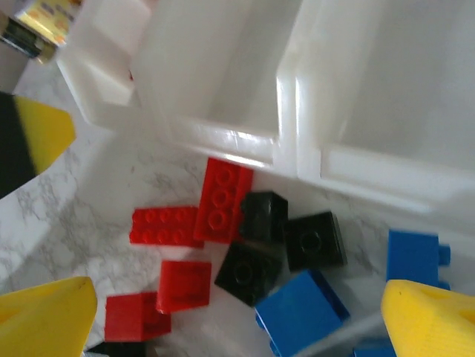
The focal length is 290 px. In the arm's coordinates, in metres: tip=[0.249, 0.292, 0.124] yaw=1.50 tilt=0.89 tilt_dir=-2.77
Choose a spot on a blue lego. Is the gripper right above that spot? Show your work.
Blue lego: at (306, 310)
Going straight down, the gripper lands at: (307, 291)
Offset right in the picture ≈ -0.001 m
Offset up in the picture ≈ -0.010 m
Picture right, in the arm's axes = (cos(yaw), sin(yaw)) = (cos(1.50), sin(1.50)) = (0.071, 0.997)
Picture up, in the arm's axes = (-sin(yaw), cos(yaw)) = (-0.997, 0.071)
Move = offset right · picture right + offset up · picture up = -0.001 · (0.071, 0.997) + (-0.010) · (-0.997, 0.071) = (0.010, -0.002) m
Goal = tip + move = (0.249, 0.292) + (0.010, -0.002) = (0.259, 0.290) m
Distance to move = √(0.010² + (-0.002)²) = 0.010 m
Lined up (within 0.02 m)? 0.010 < 0.02, so yes
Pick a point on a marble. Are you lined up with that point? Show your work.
Marble: at (64, 223)
Going straight down, the gripper lands at: (307, 291)
Offset right in the picture ≈ -0.279 m
Offset up in the picture ≈ 0.068 m
Picture right, in the arm's axes = (cos(yaw), sin(yaw)) = (cos(1.50), sin(1.50)) = (0.071, 0.997)
Picture up, in the arm's axes = (-sin(yaw), cos(yaw)) = (-0.997, 0.071)
Move = offset right · picture right + offset up · picture up = -0.279 · (0.071, 0.997) + 0.068 · (-0.997, 0.071) = (-0.088, -0.273) m
Goal = tip + move = (0.249, 0.292) + (-0.088, -0.273) = (0.161, 0.019) m
Distance to move = √((-0.088)² + (-0.273)²) = 0.287 m
Lined up (within 0.02 m)? 0.287 ≥ 0.02, so no
